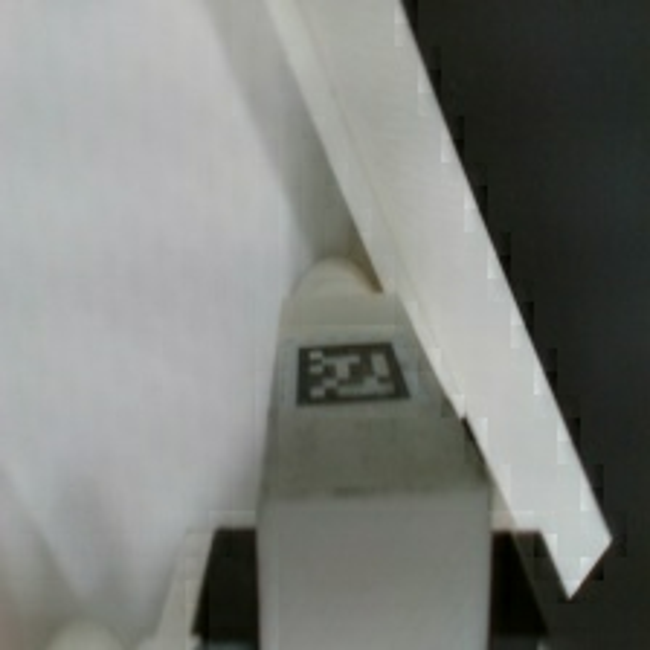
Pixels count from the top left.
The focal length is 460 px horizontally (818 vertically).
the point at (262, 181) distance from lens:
0.136 m
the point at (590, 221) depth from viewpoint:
0.143 m
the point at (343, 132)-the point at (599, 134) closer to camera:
the point at (343, 132)
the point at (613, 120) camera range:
0.140 m
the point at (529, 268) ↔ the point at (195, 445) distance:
0.110 m
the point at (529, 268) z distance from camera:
0.146 m
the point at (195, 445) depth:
0.145 m
